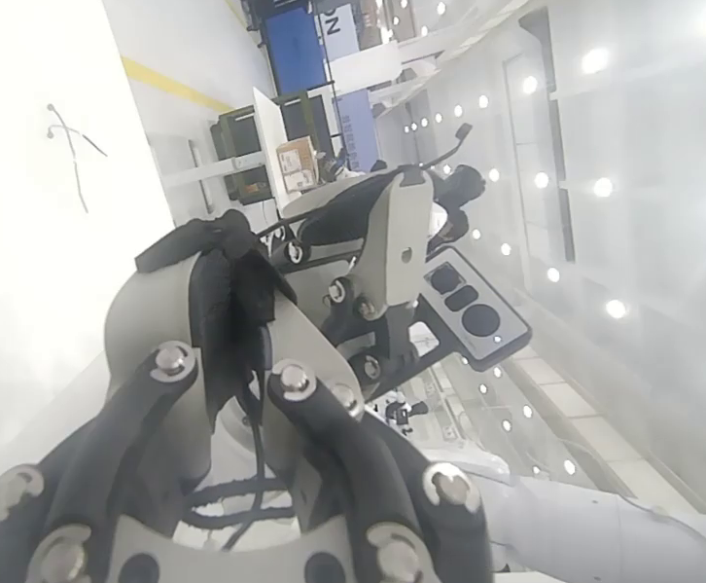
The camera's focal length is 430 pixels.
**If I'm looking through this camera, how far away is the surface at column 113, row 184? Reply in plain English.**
The range from the camera to the surface at column 113, row 184 is 0.41 m.

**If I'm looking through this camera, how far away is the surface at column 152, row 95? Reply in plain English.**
The range from the camera to the surface at column 152, row 95 is 2.10 m.

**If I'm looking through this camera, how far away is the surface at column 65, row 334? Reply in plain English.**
The range from the camera to the surface at column 65, row 334 is 0.30 m.

